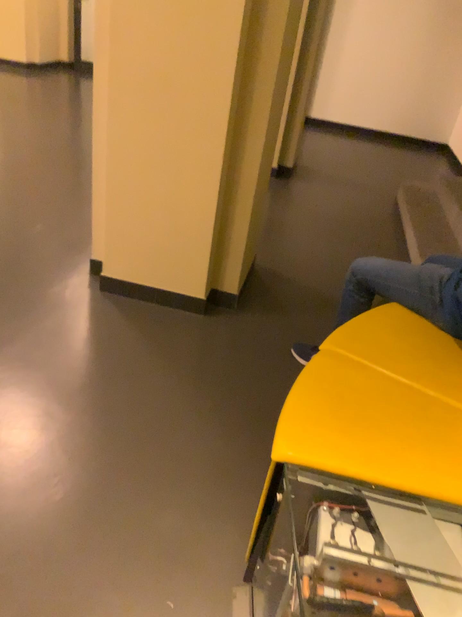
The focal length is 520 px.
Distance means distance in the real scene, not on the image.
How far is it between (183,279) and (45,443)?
3.45ft

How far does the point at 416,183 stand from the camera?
4.88 m

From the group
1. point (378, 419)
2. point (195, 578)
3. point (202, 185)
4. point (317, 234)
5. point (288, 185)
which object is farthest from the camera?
point (288, 185)

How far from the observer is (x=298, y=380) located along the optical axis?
1.44 m

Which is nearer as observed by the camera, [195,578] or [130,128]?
[195,578]

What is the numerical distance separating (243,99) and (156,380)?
4.01ft

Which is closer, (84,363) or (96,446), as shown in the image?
(96,446)

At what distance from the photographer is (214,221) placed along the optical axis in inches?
93.0

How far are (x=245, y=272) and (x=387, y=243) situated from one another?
58.1 inches

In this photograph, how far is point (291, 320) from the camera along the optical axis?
8.72 feet

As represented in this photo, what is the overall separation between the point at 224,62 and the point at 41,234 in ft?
5.30

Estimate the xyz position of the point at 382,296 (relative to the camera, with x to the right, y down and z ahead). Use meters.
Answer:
(0.60, -0.02, 2.02)

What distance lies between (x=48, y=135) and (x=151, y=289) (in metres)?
2.67

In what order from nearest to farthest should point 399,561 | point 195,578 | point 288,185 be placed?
1. point 399,561
2. point 195,578
3. point 288,185

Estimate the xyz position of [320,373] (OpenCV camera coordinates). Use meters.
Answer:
(0.26, 0.20, 1.47)

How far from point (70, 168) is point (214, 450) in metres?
3.05

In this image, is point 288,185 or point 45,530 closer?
point 45,530

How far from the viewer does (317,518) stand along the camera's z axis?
3.89 feet

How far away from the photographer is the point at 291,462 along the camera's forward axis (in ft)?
3.90

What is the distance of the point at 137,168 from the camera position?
7.46ft

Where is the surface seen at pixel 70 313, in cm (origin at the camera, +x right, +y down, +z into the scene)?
(-75, 5, 241)

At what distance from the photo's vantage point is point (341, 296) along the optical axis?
209 cm

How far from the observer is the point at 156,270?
2525 millimetres
